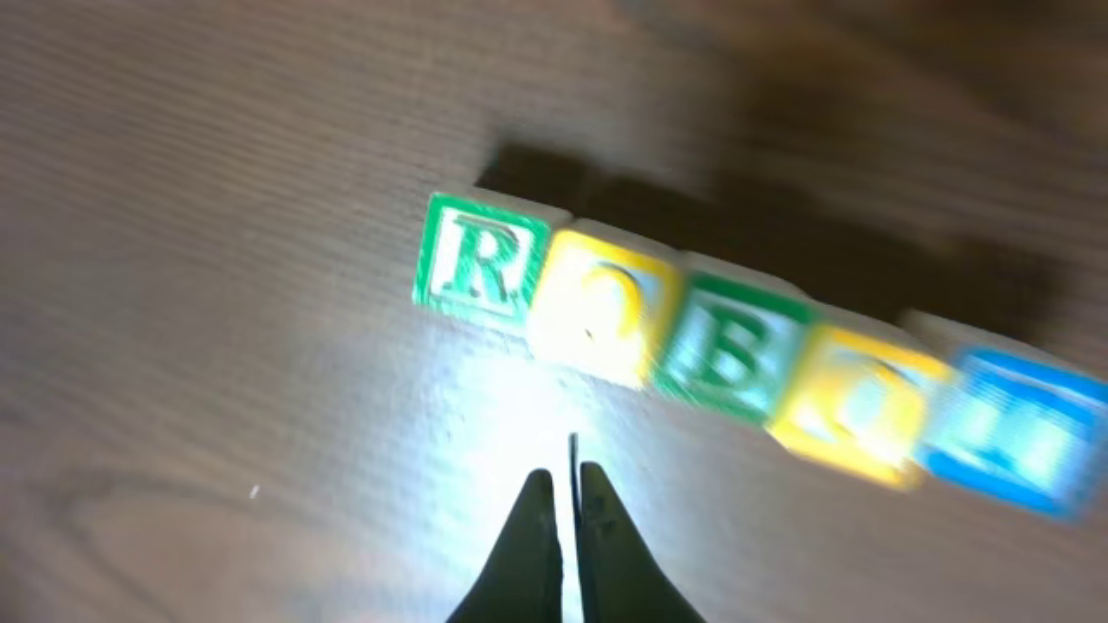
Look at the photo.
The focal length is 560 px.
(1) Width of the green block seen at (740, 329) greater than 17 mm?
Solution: yes
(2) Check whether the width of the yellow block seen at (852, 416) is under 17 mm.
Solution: no
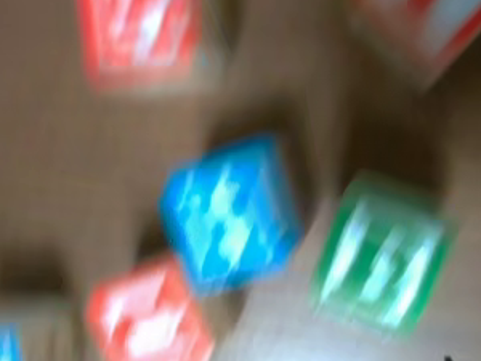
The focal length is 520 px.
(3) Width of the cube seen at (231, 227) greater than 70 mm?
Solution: no
